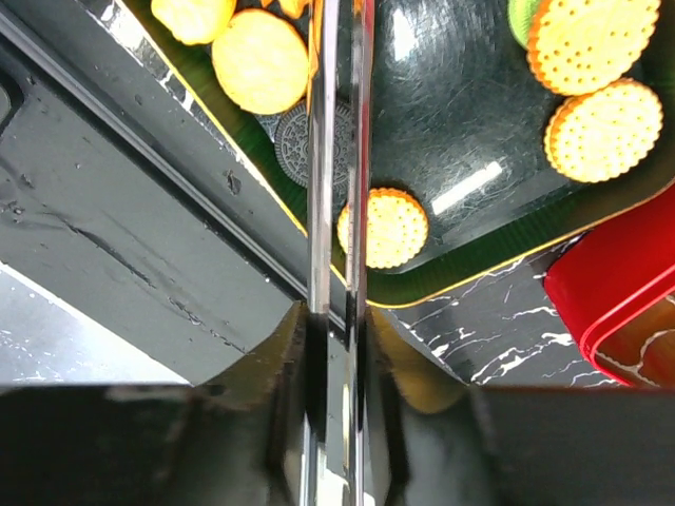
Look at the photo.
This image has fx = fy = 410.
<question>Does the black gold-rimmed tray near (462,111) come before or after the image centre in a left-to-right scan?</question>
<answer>after</answer>
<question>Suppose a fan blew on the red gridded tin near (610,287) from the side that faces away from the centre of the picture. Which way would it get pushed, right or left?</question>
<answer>left</answer>
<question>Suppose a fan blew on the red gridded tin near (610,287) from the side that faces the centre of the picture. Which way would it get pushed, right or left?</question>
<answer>right</answer>
